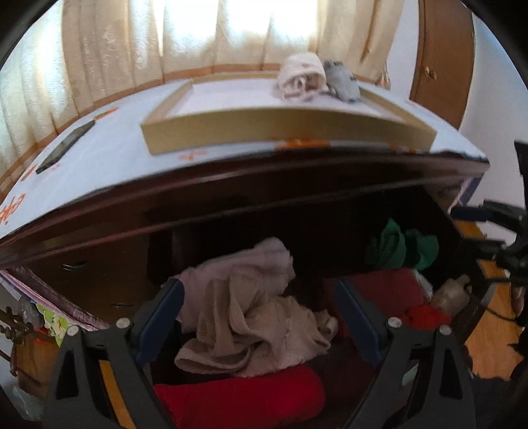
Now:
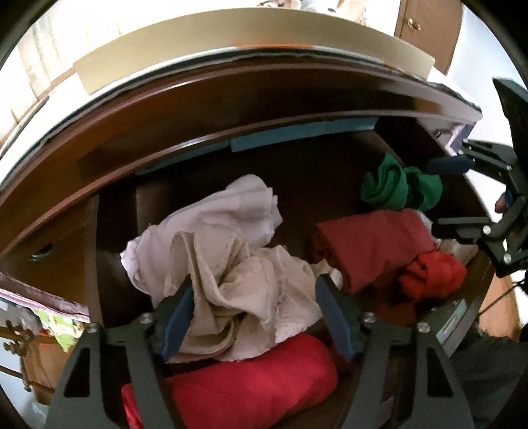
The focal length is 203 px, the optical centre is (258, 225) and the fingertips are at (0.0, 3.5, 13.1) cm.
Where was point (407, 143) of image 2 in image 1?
[411, 207]
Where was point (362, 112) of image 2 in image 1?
[370, 187]
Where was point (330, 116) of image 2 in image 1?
[342, 192]
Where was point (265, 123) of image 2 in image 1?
[288, 200]
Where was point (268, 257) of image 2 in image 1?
[281, 303]
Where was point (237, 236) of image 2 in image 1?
[260, 286]
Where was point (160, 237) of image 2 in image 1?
[197, 278]
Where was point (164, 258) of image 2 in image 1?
[200, 296]
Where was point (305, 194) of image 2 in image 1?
[316, 256]
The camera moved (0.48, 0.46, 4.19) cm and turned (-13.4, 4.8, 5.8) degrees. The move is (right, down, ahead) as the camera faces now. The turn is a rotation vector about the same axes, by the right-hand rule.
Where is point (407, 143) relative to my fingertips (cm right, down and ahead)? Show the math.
Same point in image 1: (411, 207)
Lens distortion: too large to triangulate
Depth ≈ 20.7 cm
Right of the camera ≈ 20.6 cm
Down from the camera ≈ -11.5 cm
From the fingertips = (right, down, depth) - fingertips = (20.6, -11.5, 20.7) - (0.0, 3.5, 13.1) = (20.6, -15.0, 7.6) cm
Between the fingers? no
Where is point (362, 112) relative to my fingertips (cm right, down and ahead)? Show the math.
Same point in image 1: (370, 187)
Lens distortion: too large to triangulate
Depth ≈ 12.8 cm
Right of the camera ≈ 8.3 cm
Down from the camera ≈ -9.1 cm
From the fingertips = (right, down, depth) - fingertips = (8.3, -9.1, 12.8) - (0.0, 3.5, 13.1) = (8.3, -12.6, -0.3) cm
Between the fingers? no
